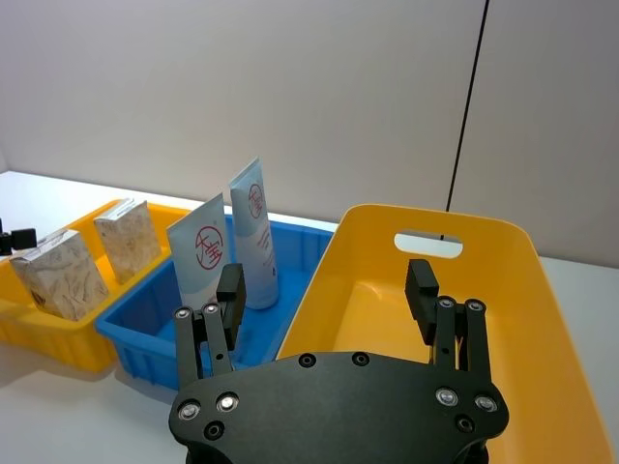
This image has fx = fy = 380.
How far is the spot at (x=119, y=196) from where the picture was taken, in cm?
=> 75.5
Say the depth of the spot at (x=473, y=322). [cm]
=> 14.9
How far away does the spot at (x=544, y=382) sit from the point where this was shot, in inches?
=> 10.9
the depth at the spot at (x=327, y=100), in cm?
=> 57.0
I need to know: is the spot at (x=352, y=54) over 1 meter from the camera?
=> Nope.
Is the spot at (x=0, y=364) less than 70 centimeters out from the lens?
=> Yep.
